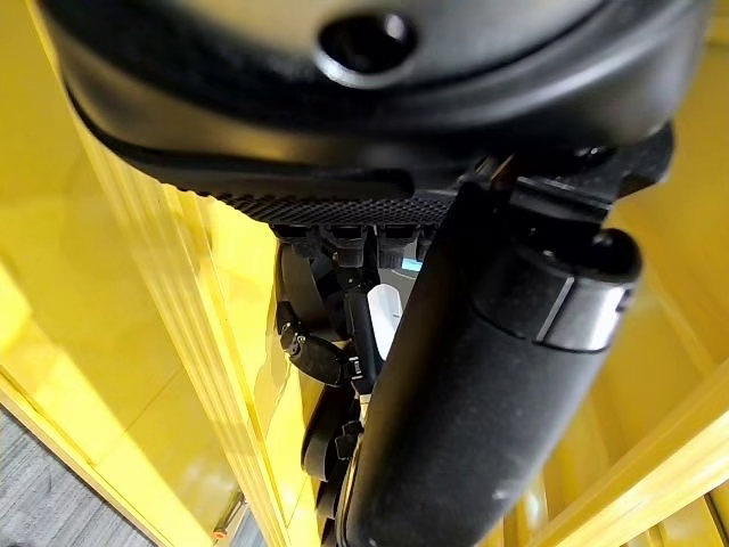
Measure how much further back the spot at (324, 325) is relative to the spot at (414, 505).
Approx. 297 millimeters

Is the spot at (606, 62) nearer the camera than the spot at (319, 323) is? (yes/no)
Yes

Determine the distance from the spot at (319, 323) to the spot at (324, 325).
Approx. 6 millimeters

How far is the spot at (414, 505) away from the spot at (418, 192)?
Approx. 71 millimeters

